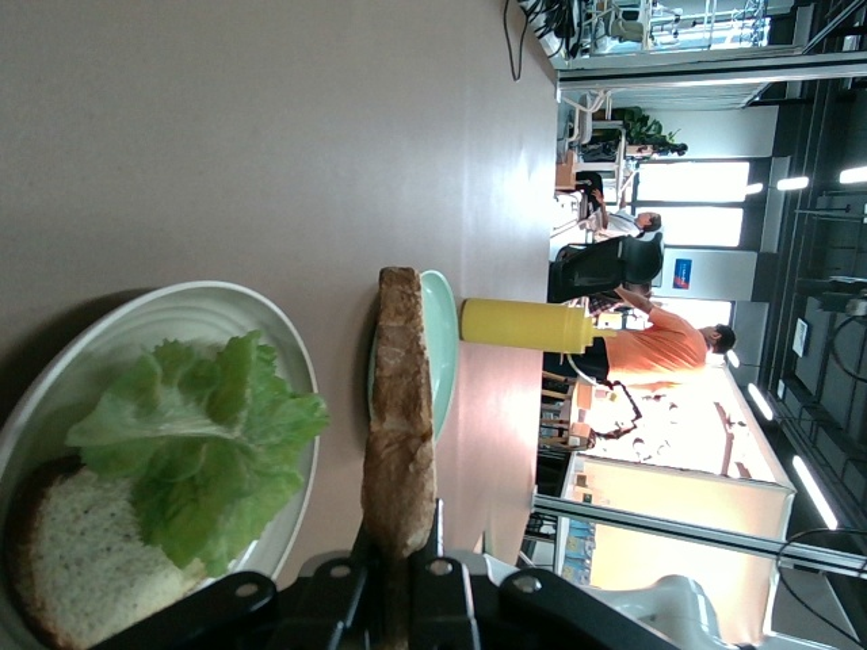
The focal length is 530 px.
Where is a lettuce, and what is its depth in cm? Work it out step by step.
Location: (209, 432)
Endpoints: (132, 365), (275, 514)
Size in pixels = sqrt((275 - 132)^2 + (514 - 365)^2) = 207 px
Real size ≈ 10.0 cm
Distance from the camera = focal length * real size / size in pixels = 530 * 10.0 / 207 = 25.6 cm
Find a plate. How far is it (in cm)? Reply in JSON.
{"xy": [194, 312], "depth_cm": 27.3}
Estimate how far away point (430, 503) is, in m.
0.132
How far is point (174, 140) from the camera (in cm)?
26.2
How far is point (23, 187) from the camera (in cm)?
19.8
